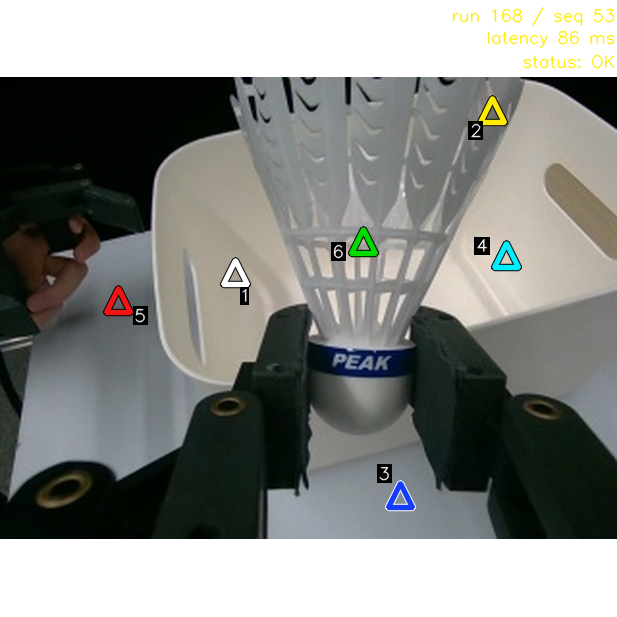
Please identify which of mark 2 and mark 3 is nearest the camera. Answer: mark 2
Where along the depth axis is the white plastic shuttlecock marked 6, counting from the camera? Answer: 6.9 cm
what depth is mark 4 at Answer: 34.5 cm
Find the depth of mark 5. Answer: 38.2 cm
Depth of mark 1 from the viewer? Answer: 33.4 cm
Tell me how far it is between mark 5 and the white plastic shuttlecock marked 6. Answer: 36.1 cm
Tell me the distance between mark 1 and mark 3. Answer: 20.0 cm
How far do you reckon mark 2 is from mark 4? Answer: 31.3 cm
